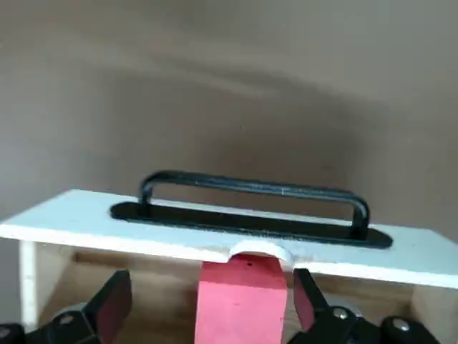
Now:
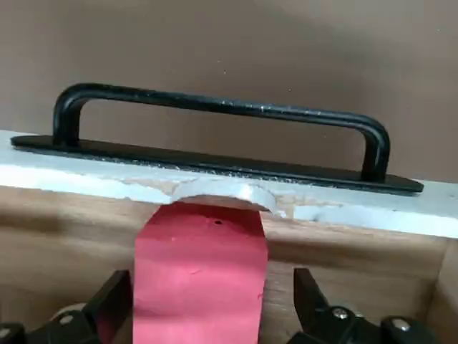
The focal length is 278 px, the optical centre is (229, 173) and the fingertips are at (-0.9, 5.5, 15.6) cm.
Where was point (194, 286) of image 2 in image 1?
[236, 313]
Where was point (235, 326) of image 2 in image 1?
[263, 340]
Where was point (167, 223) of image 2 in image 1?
[216, 267]
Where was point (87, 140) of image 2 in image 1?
[159, 206]
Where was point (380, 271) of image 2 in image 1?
[367, 296]
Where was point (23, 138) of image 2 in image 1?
[117, 208]
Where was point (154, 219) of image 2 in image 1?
[208, 265]
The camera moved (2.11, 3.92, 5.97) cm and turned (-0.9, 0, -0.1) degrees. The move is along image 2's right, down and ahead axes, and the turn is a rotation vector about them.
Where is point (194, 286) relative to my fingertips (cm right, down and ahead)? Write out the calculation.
Match in image 1: (236, 313)
Lens distortion: small
Corrected for the turn = (236, 313) rotated by (0.9, 0, 0.1) degrees = (236, 308)
Shift in x = 236 - 194 = 42 px
Pixels from centre = 236 - 229 = 7 px
Depth = (focal length * move right - pixels from centre * move ahead) / shift = (278 * 2.11 - 7 * 5.97) / 42 = (586.58 - 41.79) / 42 = 544.79 / 42 = 13.0 cm
Right of the camera = (x - centre x) * depth / focal length = (194 - 229) * 13.0 / 278 = -1.6 cm
Down from the camera = (y - centre y) * depth / focal length = (286 - 173) * 13.0 / 278 = 5.3 cm
From the fingertips = (right, down, depth) - fingertips = (-1.6, 5.3, 13.0) - (-0.9, 5.5, 15.6) = (-0.7, -0.2, -2.6) cm
Between the fingers? maybe
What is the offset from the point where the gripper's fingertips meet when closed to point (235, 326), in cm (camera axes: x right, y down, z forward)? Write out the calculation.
Match in image 1: (263, 340)
Lens distortion: small
Corrected for the turn = (263, 340) rotated by (0.9, 0, 0.1) degrees = (262, 334)
Shift in x = 262 - 235 = 27 px
Pixels from centre = 262 - 229 = 33 px
Depth = (focal length * move right - pixels from centre * move ahead) / shift = (278 * 2.11 - 33 * 5.97) / 27 = (586.58 - 197.01) / 27 = 389.57 / 27 = 14.4 cm
Right of the camera = (x - centre x) * depth / focal length = (235 - 229) * 14.4 / 278 = 0.3 cm
Down from the camera = (y - centre y) * depth / focal length = (326 - 173) * 14.4 / 278 = 7.9 cm
From the fingertips = (right, down, depth) - fingertips = (0.3, 7.9, 14.4) - (-0.9, 5.5, 15.6) = (1.2, 2.4, -1.2) cm
Between the fingers? no
